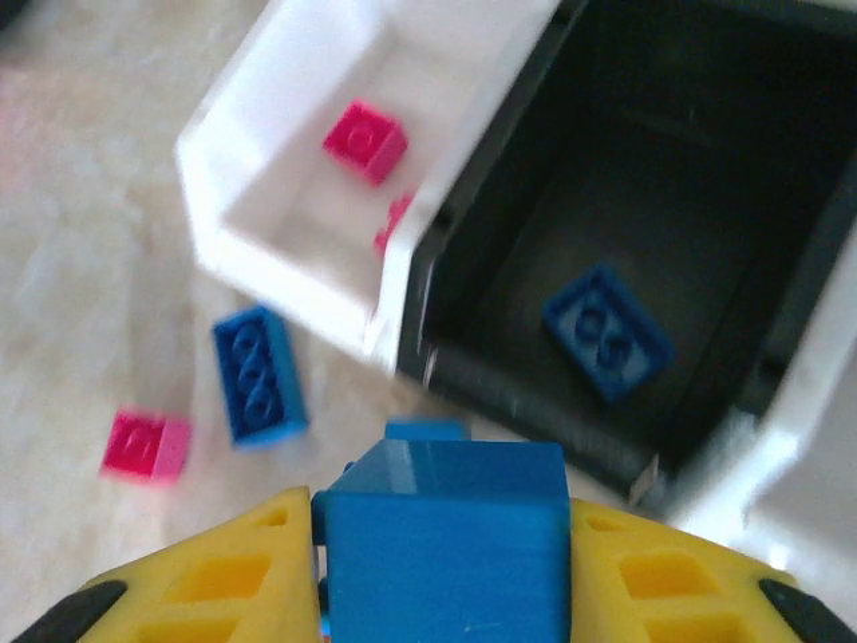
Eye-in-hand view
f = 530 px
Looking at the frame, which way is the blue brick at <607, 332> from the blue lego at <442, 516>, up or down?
up
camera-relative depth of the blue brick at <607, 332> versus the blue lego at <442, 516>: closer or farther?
farther
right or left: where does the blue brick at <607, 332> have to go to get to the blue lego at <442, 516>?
left
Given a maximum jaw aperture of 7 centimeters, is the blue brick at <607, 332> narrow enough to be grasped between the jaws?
Yep.
